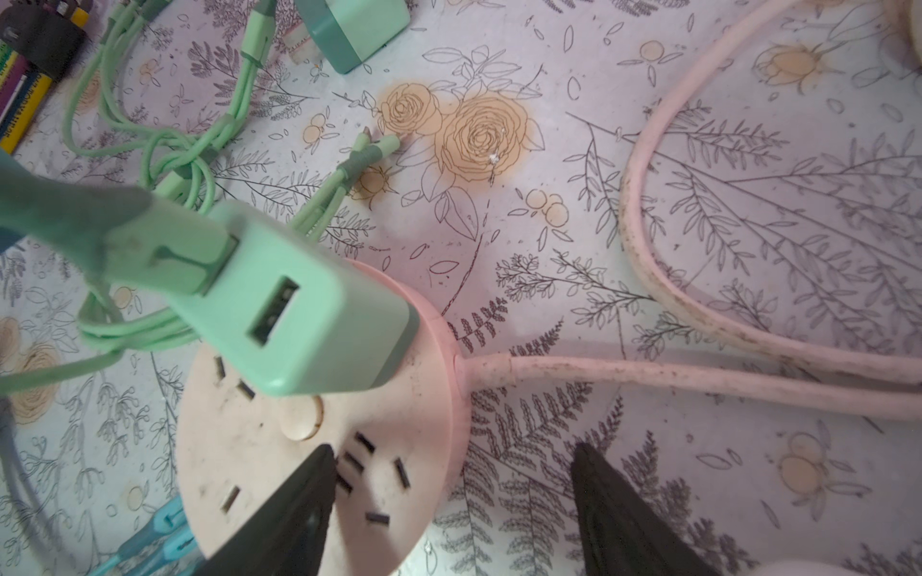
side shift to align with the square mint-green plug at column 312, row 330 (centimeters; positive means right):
-3
